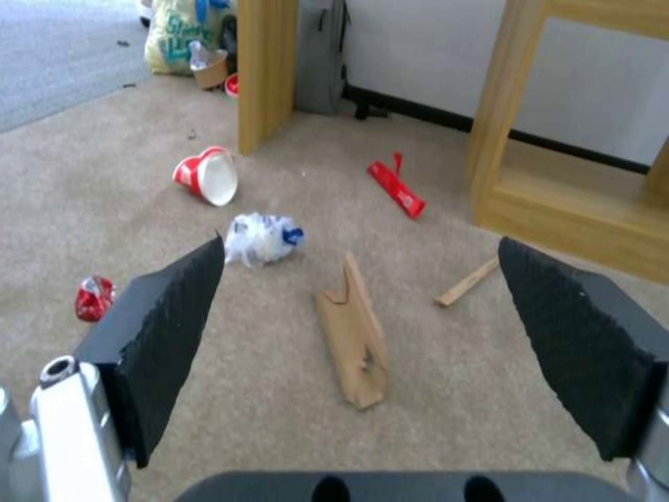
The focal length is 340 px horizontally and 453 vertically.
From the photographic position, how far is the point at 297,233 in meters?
0.678

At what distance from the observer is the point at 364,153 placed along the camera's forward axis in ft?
3.659

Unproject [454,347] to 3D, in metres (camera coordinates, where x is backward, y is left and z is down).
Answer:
(-0.597, -0.213, 0.128)

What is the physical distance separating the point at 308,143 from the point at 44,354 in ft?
2.632

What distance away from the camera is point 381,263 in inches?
28.79

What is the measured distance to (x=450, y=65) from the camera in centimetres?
134.6

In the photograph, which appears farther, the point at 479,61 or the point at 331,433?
the point at 479,61

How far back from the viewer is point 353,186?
0.948 meters

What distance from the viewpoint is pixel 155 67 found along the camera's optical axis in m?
1.356

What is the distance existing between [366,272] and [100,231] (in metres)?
0.543

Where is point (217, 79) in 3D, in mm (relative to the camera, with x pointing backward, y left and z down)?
(-1303, 458, -502)

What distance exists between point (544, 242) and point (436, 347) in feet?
1.543

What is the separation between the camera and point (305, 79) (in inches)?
49.66

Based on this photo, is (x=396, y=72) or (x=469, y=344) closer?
(x=469, y=344)

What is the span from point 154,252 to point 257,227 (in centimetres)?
20.7

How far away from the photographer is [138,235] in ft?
2.239

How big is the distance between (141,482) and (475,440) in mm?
442

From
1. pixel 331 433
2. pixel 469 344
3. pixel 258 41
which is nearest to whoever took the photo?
pixel 331 433

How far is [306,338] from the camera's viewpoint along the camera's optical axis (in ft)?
1.861

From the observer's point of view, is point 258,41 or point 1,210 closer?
point 1,210

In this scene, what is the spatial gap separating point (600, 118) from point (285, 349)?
141.8 cm

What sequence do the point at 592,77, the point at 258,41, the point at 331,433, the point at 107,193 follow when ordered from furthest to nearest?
the point at 592,77 > the point at 258,41 > the point at 107,193 > the point at 331,433

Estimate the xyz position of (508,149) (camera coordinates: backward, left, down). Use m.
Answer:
(-1.061, -0.552, -0.243)
